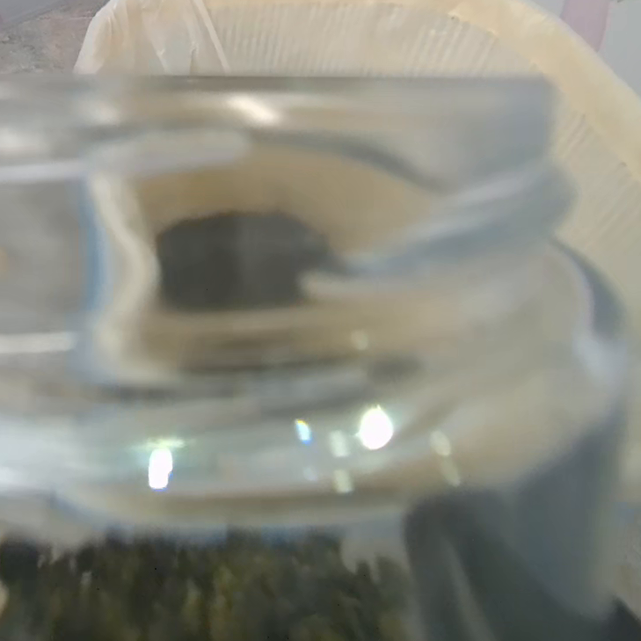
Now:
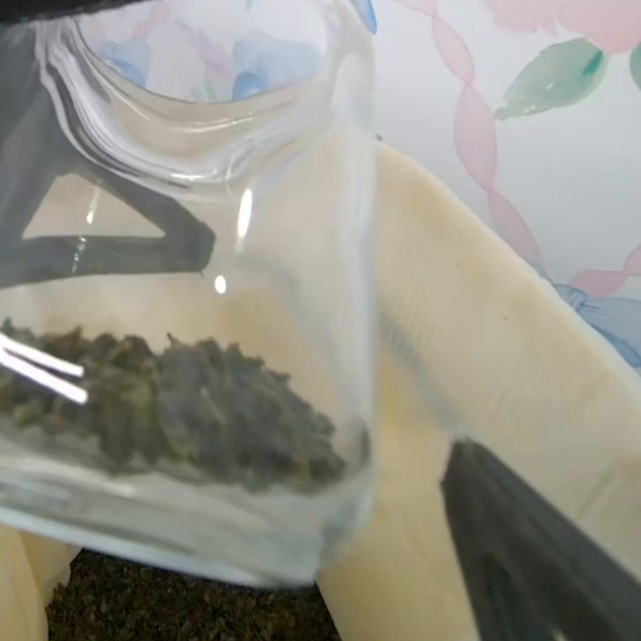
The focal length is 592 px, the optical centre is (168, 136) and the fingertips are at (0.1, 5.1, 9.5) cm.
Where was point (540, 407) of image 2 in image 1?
out of view
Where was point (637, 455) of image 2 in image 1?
out of view
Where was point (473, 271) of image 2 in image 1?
[597, 120]
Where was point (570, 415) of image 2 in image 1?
out of view
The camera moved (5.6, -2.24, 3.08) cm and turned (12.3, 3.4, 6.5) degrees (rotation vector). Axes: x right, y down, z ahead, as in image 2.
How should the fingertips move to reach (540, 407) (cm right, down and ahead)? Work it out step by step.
In image 1: out of view, so can't triangulate
Depth: about 22.4 cm
Right of the camera: about 14.2 cm
Down from the camera: about 9.6 cm
Offset = (right, down, depth) - fingertips = (14.2, 9.6, 22.4) - (0.1, 5.1, 9.5) = (14.1, 4.5, 12.9) cm
Between the fingers? no
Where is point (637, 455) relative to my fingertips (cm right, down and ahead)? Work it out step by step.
In image 1: out of view, so can't triangulate
Depth: about 18.1 cm
Right of the camera: about 14.4 cm
Down from the camera: about 9.1 cm
Offset = (right, down, depth) - fingertips = (14.4, 9.1, 18.1) - (0.1, 5.1, 9.5) = (14.3, 4.0, 8.6) cm
Between the fingers? no
